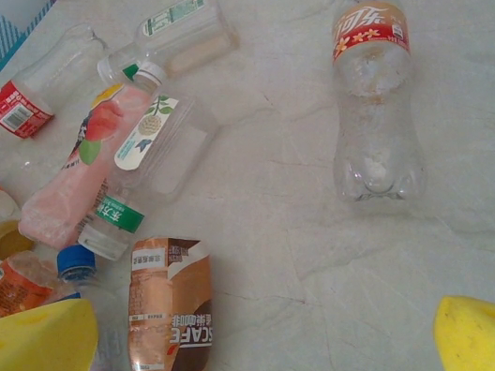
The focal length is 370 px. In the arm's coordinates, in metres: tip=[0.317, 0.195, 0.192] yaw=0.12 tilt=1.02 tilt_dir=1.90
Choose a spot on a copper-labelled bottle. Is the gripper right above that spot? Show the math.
Copper-labelled bottle: at (171, 321)
Going straight down, the gripper lands at: (354, 363)
Error right in the picture ~ -0.110 m
Error up in the picture ~ 0.024 m
Picture right, in the arm's axes = (cos(yaw), sin(yaw)) = (cos(0.12), sin(0.12)) = (0.993, 0.120)
Picture up, in the arm's axes = (-sin(yaw), cos(yaw)) = (-0.120, 0.993)
Move = error right * picture right + error up * picture up = -0.110 * (0.993, 0.120) + 0.024 * (-0.120, 0.993) = (-0.112, 0.011) m
New position = tip + move = (0.317, 0.195) + (-0.112, 0.011) = (0.205, 0.206) m
Distance to move = sqrt((-0.112)**2 + 0.011**2) = 0.113 m
Lined up (within 0.02 m)? 0.113 >= 0.02, so no
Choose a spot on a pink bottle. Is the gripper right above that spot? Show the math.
Pink bottle: at (79, 177)
Going straight down, the gripper lands at: (354, 363)
Error right in the picture ~ -0.217 m
Error up in the picture ~ 0.153 m
Picture right, in the arm's axes = (cos(yaw), sin(yaw)) = (cos(0.12), sin(0.12)) = (0.993, 0.120)
Picture up, in the arm's axes = (-sin(yaw), cos(yaw)) = (-0.120, 0.993)
Move = error right * picture right + error up * picture up = -0.217 * (0.993, 0.120) + 0.153 * (-0.120, 0.993) = (-0.234, 0.126) m
New position = tip + move = (0.317, 0.195) + (-0.234, 0.126) = (0.083, 0.321) m
Distance to move = sqrt((-0.234)**2 + 0.126**2) = 0.266 m
Lined up (within 0.02 m)? 0.266 >= 0.02, so no
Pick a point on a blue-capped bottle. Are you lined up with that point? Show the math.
Blue-capped bottle: at (74, 259)
Going straight down, the gripper lands at: (354, 363)
Error right in the picture ~ -0.224 m
Error up in the picture ~ 0.084 m
Picture right, in the arm's axes = (cos(yaw), sin(yaw)) = (cos(0.12), sin(0.12)) = (0.993, 0.120)
Picture up, in the arm's axes = (-sin(yaw), cos(yaw)) = (-0.120, 0.993)
Move = error right * picture right + error up * picture up = -0.224 * (0.993, 0.120) + 0.084 * (-0.120, 0.993) = (-0.233, 0.057) m
New position = tip + move = (0.317, 0.195) + (-0.233, 0.057) = (0.084, 0.252) m
Distance to move = sqrt((-0.233)**2 + 0.057**2) = 0.240 m
Lined up (within 0.02 m)? 0.240 >= 0.02, so no
